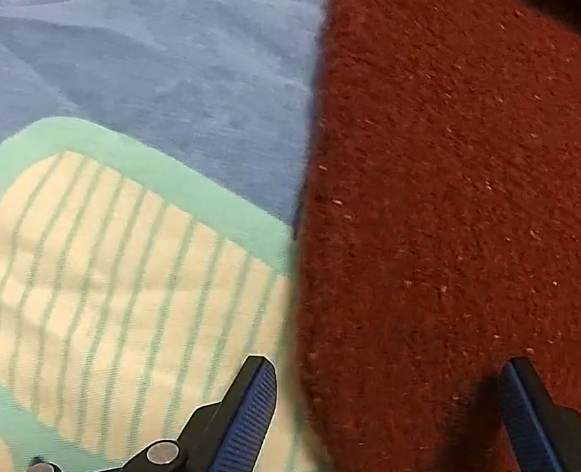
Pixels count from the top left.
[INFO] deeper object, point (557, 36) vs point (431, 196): point (557, 36)
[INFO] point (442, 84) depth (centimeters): 17.2
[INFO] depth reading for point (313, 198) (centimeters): 15.6
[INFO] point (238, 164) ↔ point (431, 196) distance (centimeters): 7.1
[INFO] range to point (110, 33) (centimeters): 17.1
